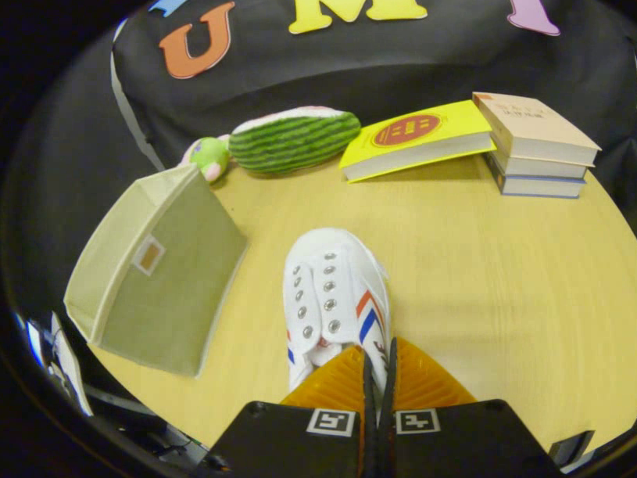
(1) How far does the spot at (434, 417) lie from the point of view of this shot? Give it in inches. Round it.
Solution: 2 inches
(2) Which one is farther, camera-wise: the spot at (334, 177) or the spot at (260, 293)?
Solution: The spot at (334, 177)
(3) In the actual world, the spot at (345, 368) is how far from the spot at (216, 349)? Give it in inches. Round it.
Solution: 10 inches
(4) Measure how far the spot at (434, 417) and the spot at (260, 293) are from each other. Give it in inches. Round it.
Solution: 11 inches
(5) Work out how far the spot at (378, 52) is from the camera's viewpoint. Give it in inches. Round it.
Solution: 18 inches
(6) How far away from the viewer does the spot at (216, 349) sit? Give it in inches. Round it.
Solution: 11 inches
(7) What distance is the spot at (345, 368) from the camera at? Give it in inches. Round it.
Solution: 4 inches
